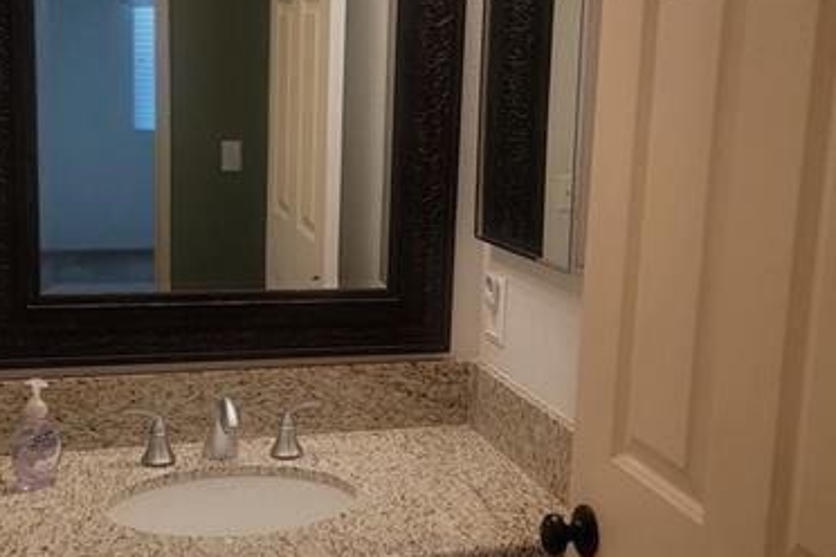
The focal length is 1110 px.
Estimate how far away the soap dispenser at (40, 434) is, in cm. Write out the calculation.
Edges: (37, 377), (36, 490)
Physical size ≈ 17.4 cm
Size in pixels = √((37 - 36)² + (490 - 377)²) = 113 px
Distance from the camera = focal length × physical size / size in pixels = 1110 × 17.4 / 113 = 170.9 cm
